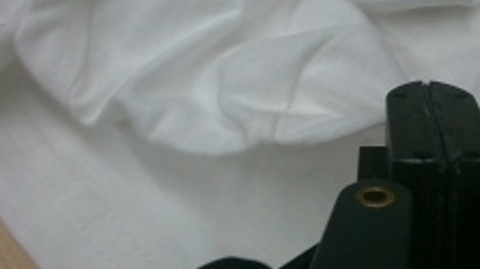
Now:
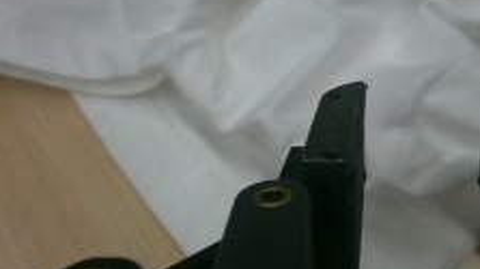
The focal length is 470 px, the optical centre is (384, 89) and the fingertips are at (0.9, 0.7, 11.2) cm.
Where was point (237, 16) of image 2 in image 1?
out of view
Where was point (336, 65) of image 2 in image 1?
[218, 44]
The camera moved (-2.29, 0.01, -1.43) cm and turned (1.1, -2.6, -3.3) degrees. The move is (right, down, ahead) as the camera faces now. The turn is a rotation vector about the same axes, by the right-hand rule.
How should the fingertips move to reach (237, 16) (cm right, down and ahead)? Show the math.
Same point in image 1: out of view, so can't triangulate
Depth by eye: about 15.1 cm
Right of the camera = (x - centre x) * depth / focal length = (237 - 384) * 15.1 / 470 = -4.7 cm
Down from the camera = (y - centre y) * depth / focal length = (16 - 89) * 15.1 / 470 = -2.3 cm
From the fingertips = (right, down, depth) - fingertips = (-4.7, -2.3, 15.1) - (0.9, 0.7, 11.2) = (-5.6, -3.0, 3.9) cm
Is that point where the fingertips would close? no
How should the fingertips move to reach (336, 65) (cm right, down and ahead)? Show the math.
Same point in image 1: (218, 44)
Lens distortion: small
Without the rotation = (218, 44) rotated by (-1.1, 2.6, 3.3) degrees = (244, 45)
Disparity in x = 244 - 336 = -92 px
Pixels from centre = 244 - 384 = -140 px
Depth = (focal length * move right - pixels from centre * move ahead) / disparity = (470 * (-2.29) - (-140) * (-1.43)) / (-92) = (-1076.3 - 200.2) / (-92) = -1276.5 / (-92) = 13.9 cm
Right of the camera = (x - centre x) * depth / focal length = (336 - 384) * 13.9 / 470 = -1.4 cm
Down from the camera = (y - centre y) * depth / focal length = (65 - 89) * 13.9 / 470 = -0.7 cm
From the fingertips = (right, down, depth) - fingertips = (-1.4, -0.7, 13.9) - (0.9, 0.7, 11.2) = (-2.3, -1.4, 2.7) cm
Is that point where the fingertips would close? no
